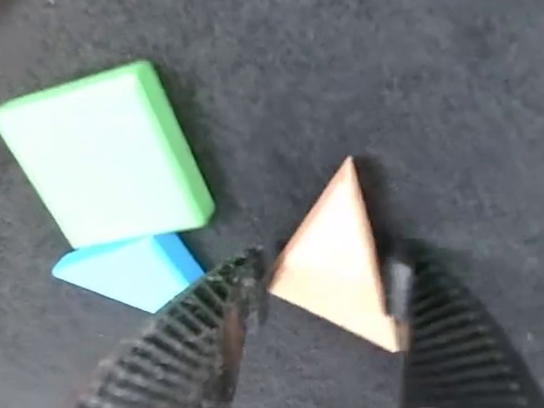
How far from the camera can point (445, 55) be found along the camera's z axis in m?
0.085

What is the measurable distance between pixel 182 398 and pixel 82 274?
52 mm

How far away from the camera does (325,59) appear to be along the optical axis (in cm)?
9.2

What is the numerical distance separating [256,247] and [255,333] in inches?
1.12

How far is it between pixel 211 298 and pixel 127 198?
1.04 inches

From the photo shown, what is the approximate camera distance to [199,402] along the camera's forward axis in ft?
0.291

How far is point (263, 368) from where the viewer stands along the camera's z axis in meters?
0.142

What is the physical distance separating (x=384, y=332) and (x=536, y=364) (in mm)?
35

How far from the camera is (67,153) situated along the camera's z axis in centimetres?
10.8

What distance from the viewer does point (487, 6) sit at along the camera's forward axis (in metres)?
0.080

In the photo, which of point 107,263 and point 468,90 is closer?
point 468,90

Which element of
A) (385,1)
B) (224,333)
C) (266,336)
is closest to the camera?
(385,1)

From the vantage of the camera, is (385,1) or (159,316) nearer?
(385,1)

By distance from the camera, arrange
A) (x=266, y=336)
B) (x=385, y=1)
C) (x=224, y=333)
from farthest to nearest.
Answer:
(x=266, y=336), (x=224, y=333), (x=385, y=1)

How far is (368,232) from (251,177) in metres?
0.027

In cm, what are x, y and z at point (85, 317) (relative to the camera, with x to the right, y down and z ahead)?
(-5.1, 3.1, 15.2)

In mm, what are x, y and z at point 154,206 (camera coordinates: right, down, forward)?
(-24, 0, 108)

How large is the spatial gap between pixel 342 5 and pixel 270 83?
1.9cm

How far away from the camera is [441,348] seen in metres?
0.092

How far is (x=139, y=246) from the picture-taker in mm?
117

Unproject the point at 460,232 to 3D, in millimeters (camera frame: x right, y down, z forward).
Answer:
(37, 6, 101)

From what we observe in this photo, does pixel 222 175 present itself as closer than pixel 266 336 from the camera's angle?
Yes

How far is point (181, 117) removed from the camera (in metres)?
0.107
